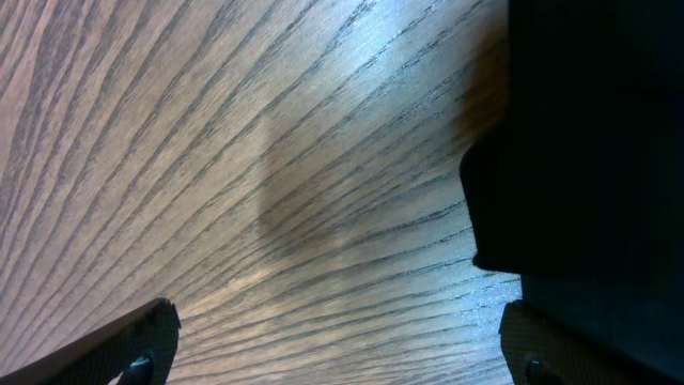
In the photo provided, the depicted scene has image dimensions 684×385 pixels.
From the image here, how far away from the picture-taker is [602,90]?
77 mm

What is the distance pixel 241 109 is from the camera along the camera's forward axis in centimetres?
11.6

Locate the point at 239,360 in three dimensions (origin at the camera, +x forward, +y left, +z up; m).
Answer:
(0.175, 0.050, -0.086)

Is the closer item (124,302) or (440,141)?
(440,141)

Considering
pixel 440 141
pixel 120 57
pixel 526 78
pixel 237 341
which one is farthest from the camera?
pixel 237 341

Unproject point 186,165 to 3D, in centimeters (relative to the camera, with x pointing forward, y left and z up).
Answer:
(13.3, 5.9, 1.0)

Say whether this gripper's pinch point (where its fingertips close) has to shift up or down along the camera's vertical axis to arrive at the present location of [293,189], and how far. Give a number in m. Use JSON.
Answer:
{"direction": "up", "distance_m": 0.035}

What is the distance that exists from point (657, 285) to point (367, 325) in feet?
0.301

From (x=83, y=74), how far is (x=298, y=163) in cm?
9.1

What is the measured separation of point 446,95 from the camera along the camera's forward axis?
95 mm

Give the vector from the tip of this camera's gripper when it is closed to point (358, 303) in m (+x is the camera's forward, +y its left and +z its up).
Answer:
(0.041, -0.008, -0.009)

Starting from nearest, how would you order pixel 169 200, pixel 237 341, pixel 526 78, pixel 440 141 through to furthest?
pixel 526 78, pixel 440 141, pixel 169 200, pixel 237 341

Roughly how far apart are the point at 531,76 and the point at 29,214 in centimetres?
23.1

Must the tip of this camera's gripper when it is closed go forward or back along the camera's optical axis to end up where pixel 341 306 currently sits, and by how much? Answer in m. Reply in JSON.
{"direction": "forward", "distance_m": 0.044}

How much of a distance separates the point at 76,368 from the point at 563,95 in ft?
0.369

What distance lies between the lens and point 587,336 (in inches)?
2.75

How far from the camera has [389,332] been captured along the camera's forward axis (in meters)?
0.136

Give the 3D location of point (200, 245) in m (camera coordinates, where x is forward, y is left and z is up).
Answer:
(0.149, 0.060, -0.023)

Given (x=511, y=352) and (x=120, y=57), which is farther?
(x=120, y=57)

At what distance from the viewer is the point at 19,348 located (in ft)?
0.818

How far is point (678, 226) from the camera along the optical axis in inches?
3.16

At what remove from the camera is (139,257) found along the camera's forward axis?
16.5 centimetres

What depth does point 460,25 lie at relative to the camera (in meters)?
0.088

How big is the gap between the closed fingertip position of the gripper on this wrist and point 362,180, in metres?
0.043

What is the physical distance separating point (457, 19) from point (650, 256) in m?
0.074

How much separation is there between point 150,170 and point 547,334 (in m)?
0.144

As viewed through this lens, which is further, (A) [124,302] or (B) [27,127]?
(A) [124,302]
